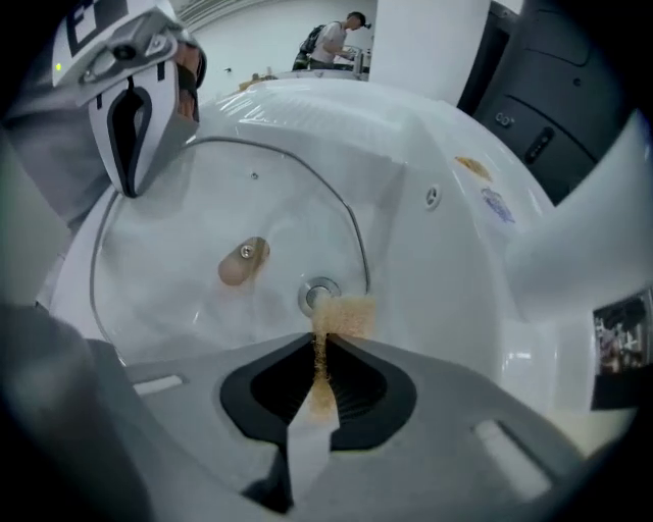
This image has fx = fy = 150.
Identify the one closer to the camera: the white sink at <439, 254> or the point at <363, 186>.
=> The white sink at <439, 254>.
Identify the one closer to the camera: the point at <332, 185> or the point at <181, 251>.
=> The point at <181, 251>.
Identify the one closer to the camera: the point at <213, 237> or the point at <429, 292>.
=> The point at <429, 292>.
How far away from the viewer does the point at <294, 299> sit?
=> 0.206 metres.
What's the distance to the point at <243, 193> from the camera position?
=> 0.222 metres.
Distance from the point at <243, 193> to the white sink at <439, 254>?
=> 0.269 metres.
